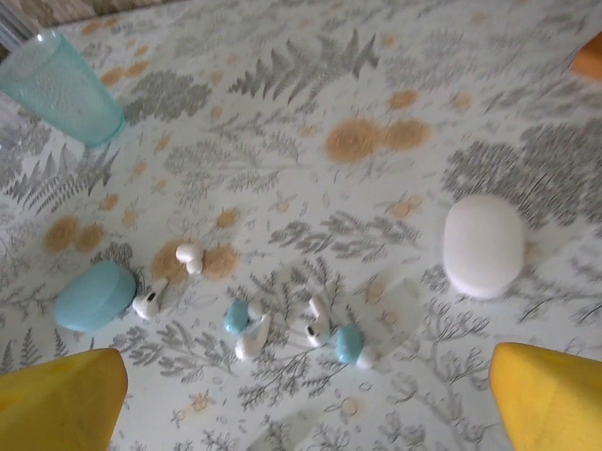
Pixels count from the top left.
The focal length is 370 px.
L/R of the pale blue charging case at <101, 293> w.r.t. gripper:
left
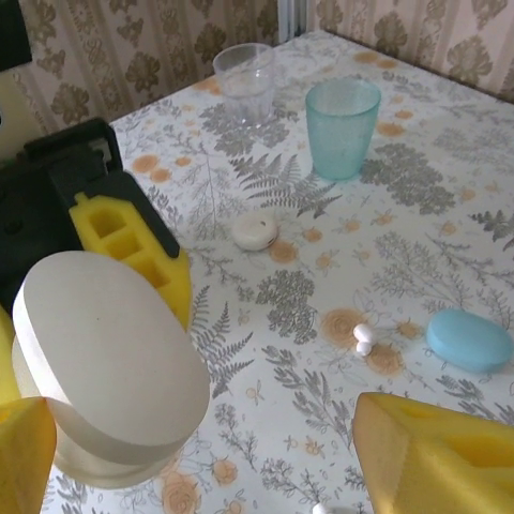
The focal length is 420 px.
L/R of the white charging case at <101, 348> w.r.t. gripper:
left
